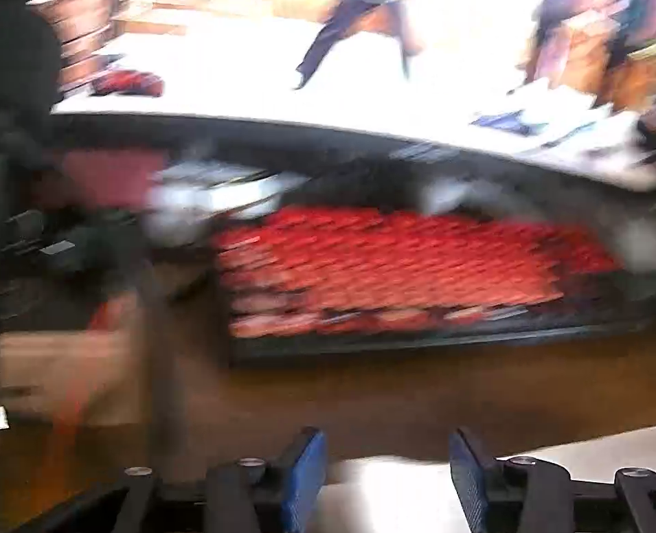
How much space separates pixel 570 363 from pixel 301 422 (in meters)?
0.211

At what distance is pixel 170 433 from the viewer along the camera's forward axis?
0.621ft

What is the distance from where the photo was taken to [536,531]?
7.0cm

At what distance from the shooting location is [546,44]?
366mm

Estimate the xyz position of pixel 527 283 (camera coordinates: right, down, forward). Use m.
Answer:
(0.151, 0.011, 0.367)

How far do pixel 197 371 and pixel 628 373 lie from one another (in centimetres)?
31.4

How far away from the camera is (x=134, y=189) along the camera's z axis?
24.9 cm

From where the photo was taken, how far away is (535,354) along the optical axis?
1.119 ft

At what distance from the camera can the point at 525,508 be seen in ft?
0.259

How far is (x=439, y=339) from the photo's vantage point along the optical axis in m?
0.303

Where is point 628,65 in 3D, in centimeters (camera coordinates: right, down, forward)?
(27.0, -19.7, 39.3)

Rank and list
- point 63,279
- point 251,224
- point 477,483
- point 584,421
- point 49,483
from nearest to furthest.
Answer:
1. point 477,483
2. point 49,483
3. point 63,279
4. point 584,421
5. point 251,224

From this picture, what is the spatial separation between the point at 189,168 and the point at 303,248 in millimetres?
114

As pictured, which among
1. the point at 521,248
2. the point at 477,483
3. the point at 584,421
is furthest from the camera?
the point at 521,248

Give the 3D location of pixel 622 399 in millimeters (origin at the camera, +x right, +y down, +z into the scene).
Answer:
(208, 92, 311)

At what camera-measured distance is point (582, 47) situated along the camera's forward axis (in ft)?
1.224

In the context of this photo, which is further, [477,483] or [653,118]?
[653,118]

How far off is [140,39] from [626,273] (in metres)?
0.491

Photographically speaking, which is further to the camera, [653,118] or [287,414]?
[653,118]

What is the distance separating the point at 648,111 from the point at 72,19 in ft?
1.643

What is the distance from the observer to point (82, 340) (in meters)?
0.200

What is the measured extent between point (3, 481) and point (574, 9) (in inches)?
19.48

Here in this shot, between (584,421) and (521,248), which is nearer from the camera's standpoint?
(584,421)
